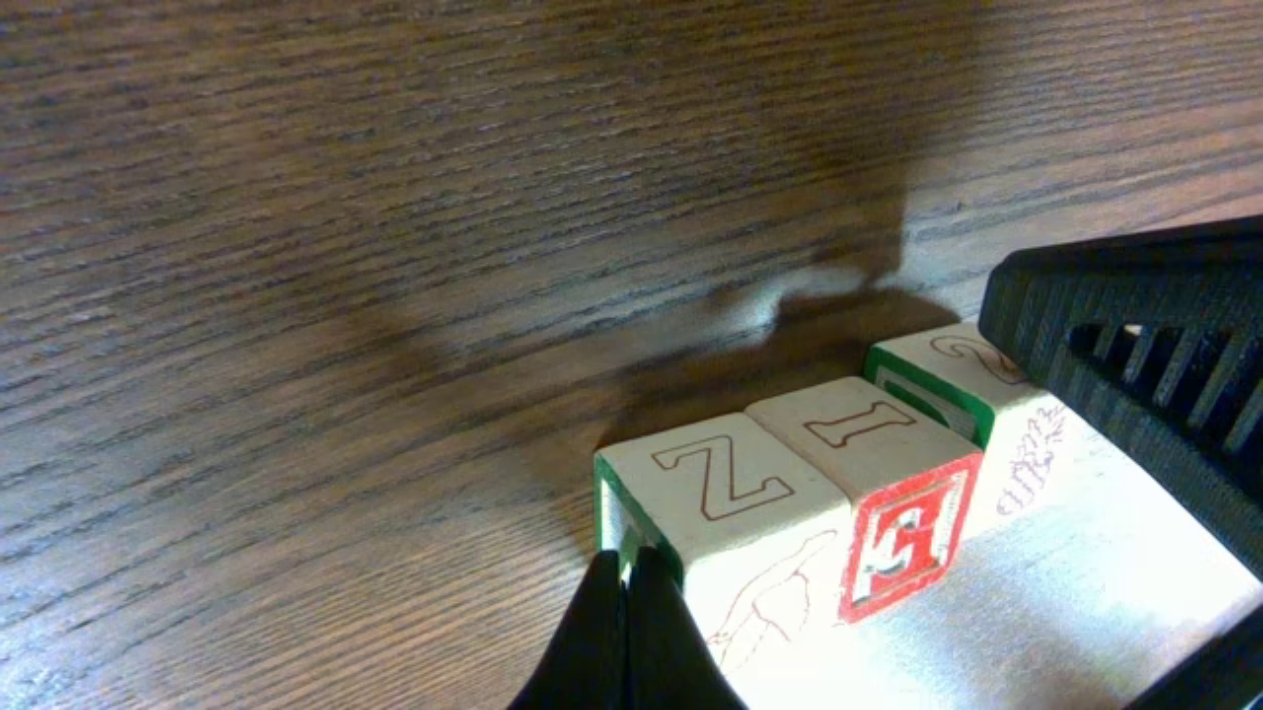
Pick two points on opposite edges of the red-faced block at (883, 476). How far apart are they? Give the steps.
Real size ≈ 4.0 cm
Opposite edges: (841, 382), (932, 583)
Apparent size = √((932 - 841)² + (583 - 382)²) = 221 px
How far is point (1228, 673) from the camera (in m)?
0.407
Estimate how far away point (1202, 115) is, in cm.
15.5
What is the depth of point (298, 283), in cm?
7.8
